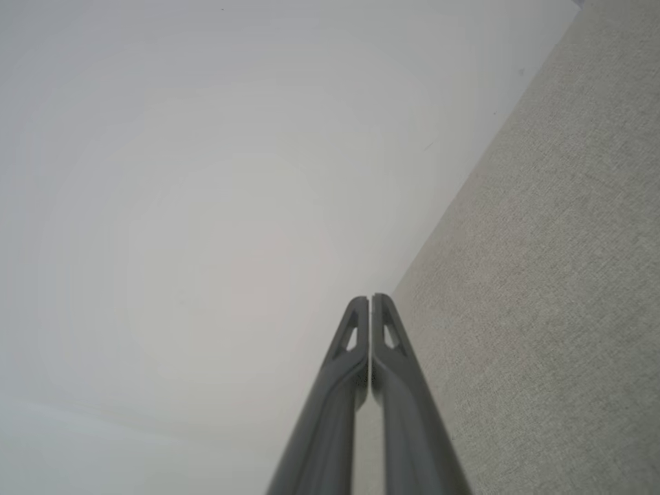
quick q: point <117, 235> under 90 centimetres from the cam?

yes

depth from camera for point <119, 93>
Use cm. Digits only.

47.1

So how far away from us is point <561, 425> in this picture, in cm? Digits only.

16.4

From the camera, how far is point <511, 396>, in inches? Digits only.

7.9

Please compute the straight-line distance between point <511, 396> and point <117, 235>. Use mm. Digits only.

584

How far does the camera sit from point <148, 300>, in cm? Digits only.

62.6

